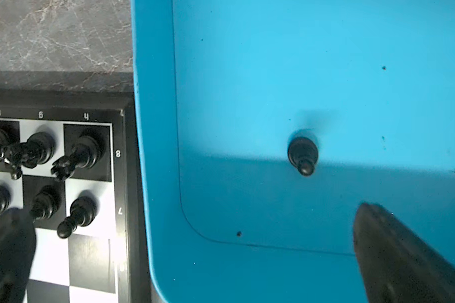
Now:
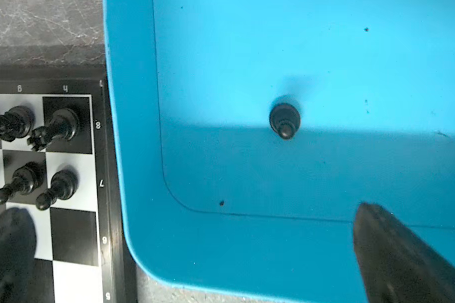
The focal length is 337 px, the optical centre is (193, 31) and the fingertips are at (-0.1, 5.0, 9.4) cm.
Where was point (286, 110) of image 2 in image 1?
[304, 145]
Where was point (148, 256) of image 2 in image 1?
[166, 284]
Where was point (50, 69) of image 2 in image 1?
[71, 96]
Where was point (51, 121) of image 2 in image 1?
[72, 148]
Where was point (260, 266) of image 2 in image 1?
out of view
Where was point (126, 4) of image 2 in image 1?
[151, 35]
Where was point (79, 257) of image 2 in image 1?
[96, 284]
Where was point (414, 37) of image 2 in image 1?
[430, 76]
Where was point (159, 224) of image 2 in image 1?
[178, 252]
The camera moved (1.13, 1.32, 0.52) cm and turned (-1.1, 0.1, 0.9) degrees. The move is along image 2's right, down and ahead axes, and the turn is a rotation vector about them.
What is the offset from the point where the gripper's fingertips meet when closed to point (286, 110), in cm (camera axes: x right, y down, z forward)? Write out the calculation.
Match in image 1: (304, 145)
Lens distortion: small, but non-square pixels can throw off triangulation
Depth ≈ 17.1 cm
Right of the camera ≈ 4.7 cm
Down from the camera ≈ 3.7 cm
From the fingertips = (right, down, depth) - fingertips = (4.7, 3.7, 17.1) - (-0.1, 5.0, 9.4) = (4.8, -1.3, 7.7) cm
Would closing now pinch that exact spot? no
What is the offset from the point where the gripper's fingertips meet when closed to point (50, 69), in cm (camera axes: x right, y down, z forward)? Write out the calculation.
Match in image 1: (71, 96)
Lens distortion: small
Without the rotation = (71, 96) rotated by (1.1, -0.1, -0.9) degrees = (72, 91)
Shift in x = 72 - 50 = 22 px
Pixels from centre = 72 - 193 = -121 px
Depth = (focal length * move right - pixels from centre * move ahead) / shift = (337 * 1.13 - (-121) * 0.52) / 22 = (380.81 - (-62.92)) / 22 = 443.73 / 22 = 20.2 cm
Right of the camera ≈ -8.6 cm
Down from the camera ≈ 2.1 cm
From the fingertips = (right, down, depth) - fingertips = (-8.6, 2.1, 20.2) - (-0.1, 5.0, 9.4) = (-8.5, -2.9, 10.8) cm
Would closing now pinch that exact spot? no
